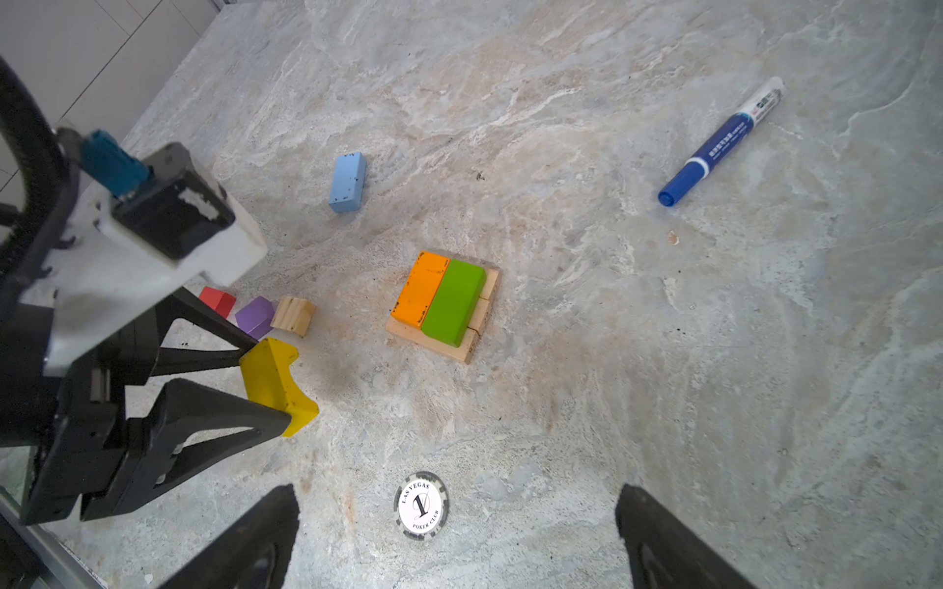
### Moving leftward in the image from the purple cube @ x=256, y=315, is the gripper heading away from or toward the orange bar @ x=421, y=288?
away from

### Of the white poker chip @ x=421, y=504 or the purple cube @ x=256, y=315, which one would someone be wrong to call the one on the left in this photo?
the white poker chip

### A guess about which side of the green bar @ x=455, y=301 the ridged natural wood cube @ x=293, y=315 is on turned out incorrect. Which side was guessed, right or left?
right

### If a robot mixed up left and right and fetched what it thought was the left one of the ridged natural wood cube @ x=293, y=315 and the green bar @ x=455, y=301 in this image, which would it bring, the green bar @ x=455, y=301 or the ridged natural wood cube @ x=293, y=315?
the green bar

### If this picture were rotated 90 degrees clockwise, which of the green bar @ x=455, y=301 or the white poker chip @ x=421, y=504 would be further left?
the white poker chip

